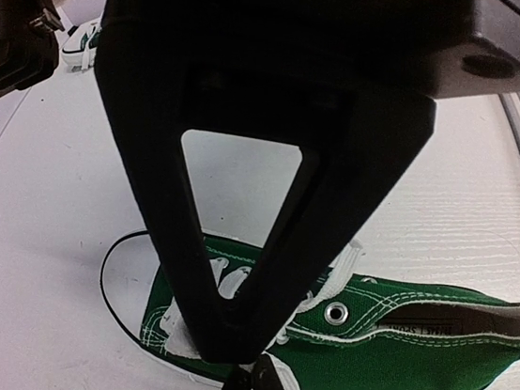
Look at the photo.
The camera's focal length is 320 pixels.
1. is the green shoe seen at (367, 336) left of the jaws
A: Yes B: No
B
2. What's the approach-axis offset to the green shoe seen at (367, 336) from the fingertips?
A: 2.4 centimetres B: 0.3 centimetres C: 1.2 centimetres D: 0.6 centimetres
A
